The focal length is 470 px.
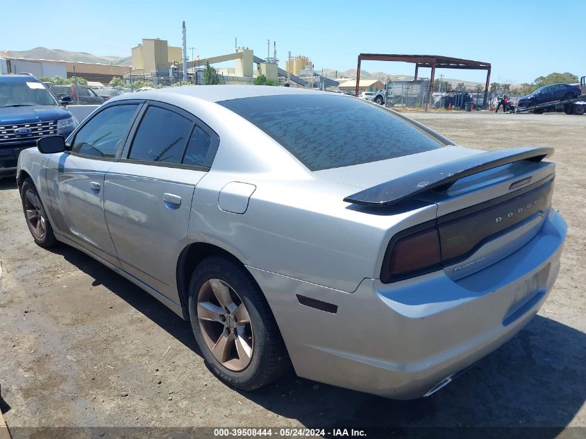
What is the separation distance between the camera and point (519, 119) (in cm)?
2395

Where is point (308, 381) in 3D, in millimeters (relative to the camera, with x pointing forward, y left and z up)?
(2773, -93, -965)

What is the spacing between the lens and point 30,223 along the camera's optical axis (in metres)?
5.12

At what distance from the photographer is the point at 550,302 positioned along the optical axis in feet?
11.9

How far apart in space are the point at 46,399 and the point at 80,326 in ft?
2.77

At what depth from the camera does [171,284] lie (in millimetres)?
2961

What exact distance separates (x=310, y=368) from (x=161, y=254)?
1246 mm

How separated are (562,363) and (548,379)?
9.2 inches

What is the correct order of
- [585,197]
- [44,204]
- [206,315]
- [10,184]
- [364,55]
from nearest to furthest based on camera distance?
[206,315], [44,204], [585,197], [10,184], [364,55]

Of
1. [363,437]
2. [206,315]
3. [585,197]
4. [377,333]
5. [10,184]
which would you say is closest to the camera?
[377,333]

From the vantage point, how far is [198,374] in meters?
2.87

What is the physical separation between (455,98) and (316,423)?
42.6 meters

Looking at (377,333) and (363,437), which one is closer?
(377,333)

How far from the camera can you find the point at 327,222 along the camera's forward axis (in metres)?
2.01

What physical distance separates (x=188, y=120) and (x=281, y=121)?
2.00 feet

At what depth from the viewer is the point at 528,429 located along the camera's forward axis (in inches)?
91.7

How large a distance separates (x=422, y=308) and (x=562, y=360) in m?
1.63

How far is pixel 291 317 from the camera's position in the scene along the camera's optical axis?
2178 mm

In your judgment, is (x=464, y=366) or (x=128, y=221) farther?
(x=128, y=221)

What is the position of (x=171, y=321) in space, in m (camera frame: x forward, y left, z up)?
(3.53, 0.92, -0.77)

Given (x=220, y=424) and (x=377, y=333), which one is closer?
(x=377, y=333)

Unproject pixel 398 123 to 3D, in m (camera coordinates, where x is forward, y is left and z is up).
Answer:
(3.28, -0.74, 0.68)

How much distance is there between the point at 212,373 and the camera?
286cm
